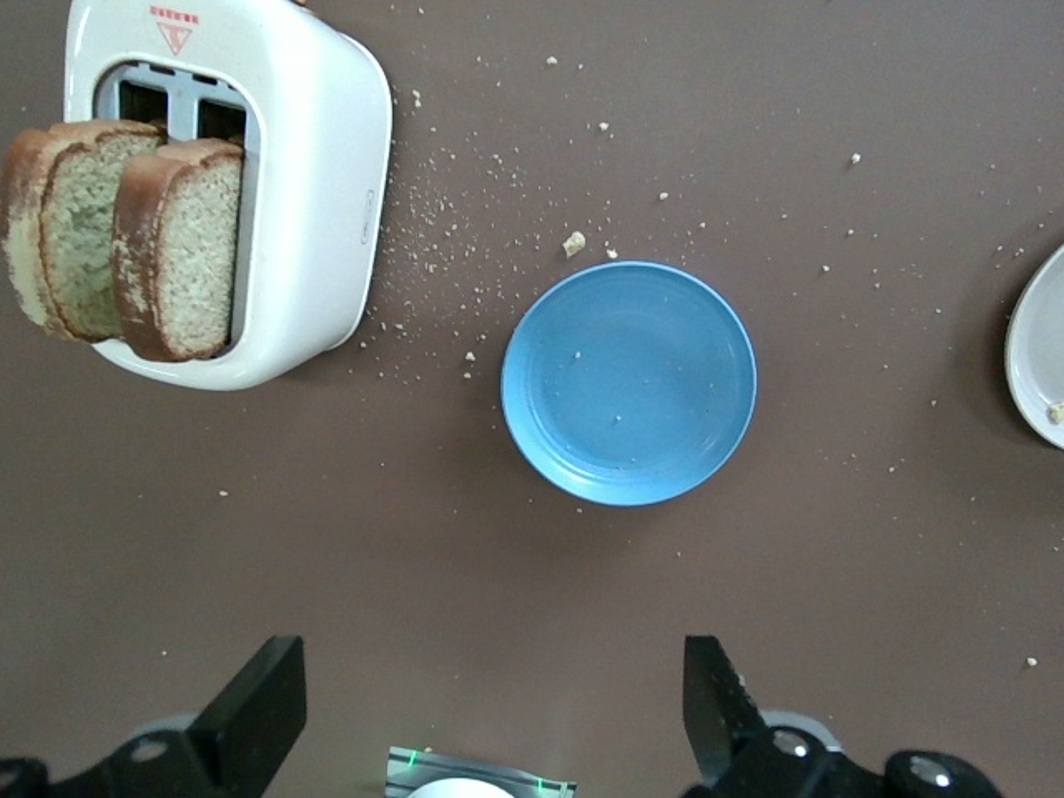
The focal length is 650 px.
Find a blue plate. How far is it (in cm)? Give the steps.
Pixel: (629, 373)
Endpoints: (502, 384), (755, 384)
Apparent size = 755 − 502 = 253 px
True size ≈ 19.6 cm
Depth = focal length × true size ÷ apparent size = 650 × 19.6 ÷ 253 = 50.4 cm
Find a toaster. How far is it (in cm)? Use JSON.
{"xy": [256, 70], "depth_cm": 31.9}
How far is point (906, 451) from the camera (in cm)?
53.1
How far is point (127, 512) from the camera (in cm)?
58.5
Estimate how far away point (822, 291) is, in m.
0.49
